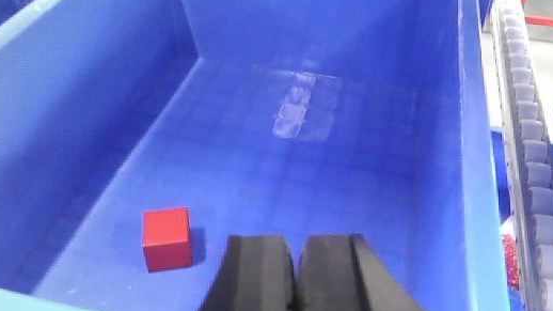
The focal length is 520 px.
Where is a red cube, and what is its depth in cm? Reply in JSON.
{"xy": [166, 238], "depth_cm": 40.9}
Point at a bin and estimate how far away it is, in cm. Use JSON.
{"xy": [469, 103], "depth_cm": 34.0}
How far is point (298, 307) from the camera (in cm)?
9.0
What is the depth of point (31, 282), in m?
0.41
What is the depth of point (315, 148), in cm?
55.0
